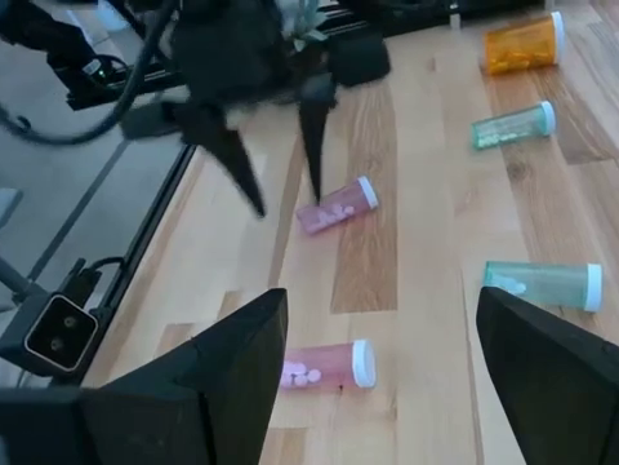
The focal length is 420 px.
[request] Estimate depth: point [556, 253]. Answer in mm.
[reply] Its depth is about 256 mm.
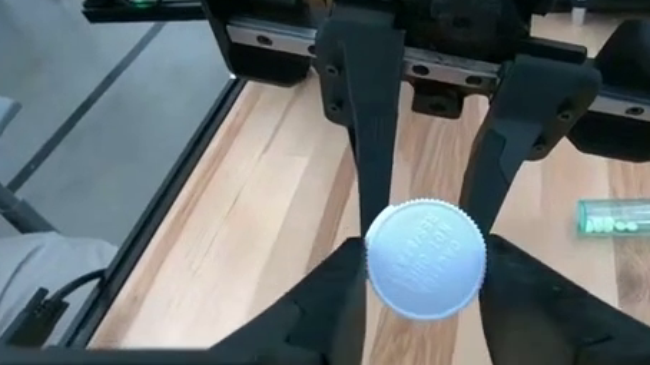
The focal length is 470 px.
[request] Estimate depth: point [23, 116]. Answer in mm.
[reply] Its depth is about 2161 mm.
